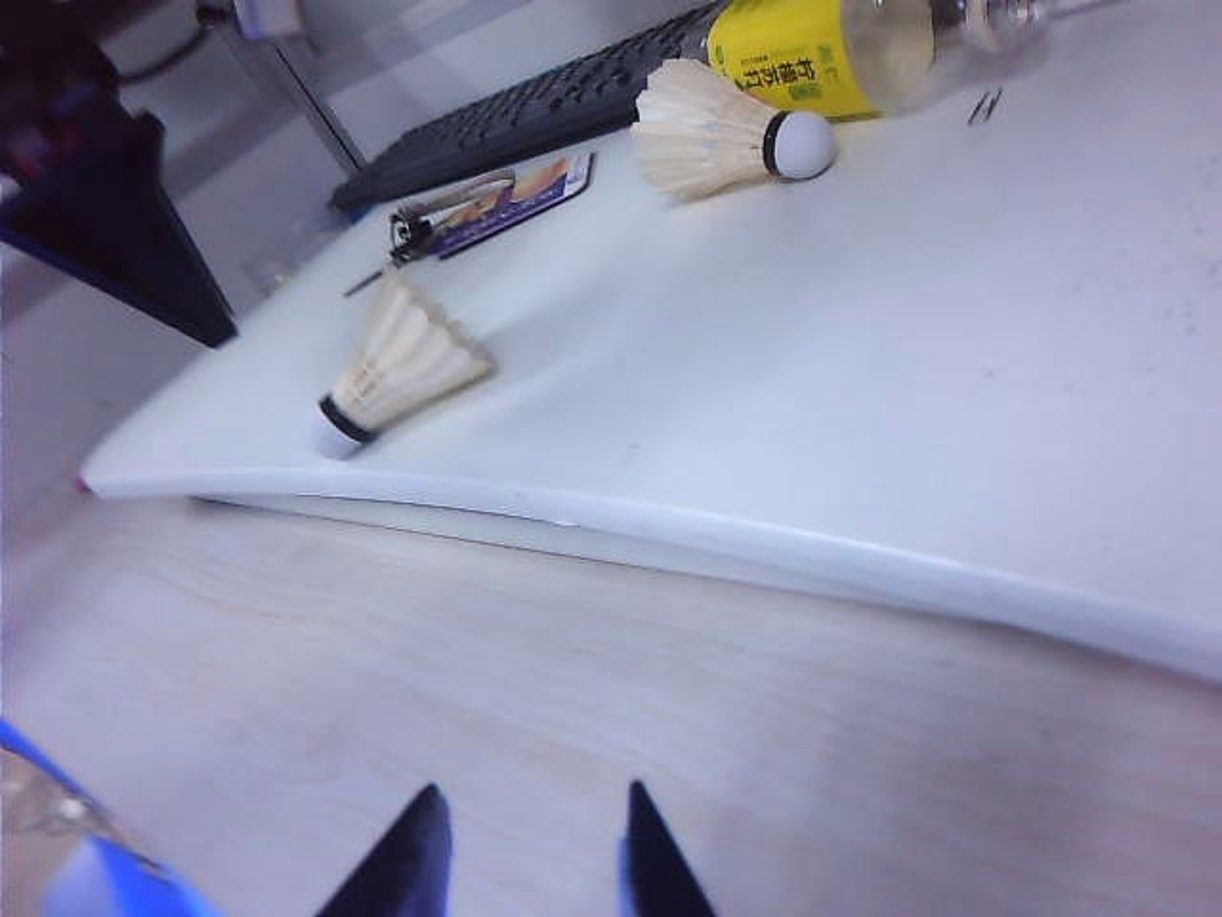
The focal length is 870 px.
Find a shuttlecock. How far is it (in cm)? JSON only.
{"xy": [707, 138], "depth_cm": 38.5}
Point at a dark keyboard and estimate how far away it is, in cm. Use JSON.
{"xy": [579, 100], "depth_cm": 58.0}
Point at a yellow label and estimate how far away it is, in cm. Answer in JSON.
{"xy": [783, 48], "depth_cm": 38.8}
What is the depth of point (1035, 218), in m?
0.28
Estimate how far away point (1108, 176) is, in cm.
27.5
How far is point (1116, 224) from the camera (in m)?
0.26
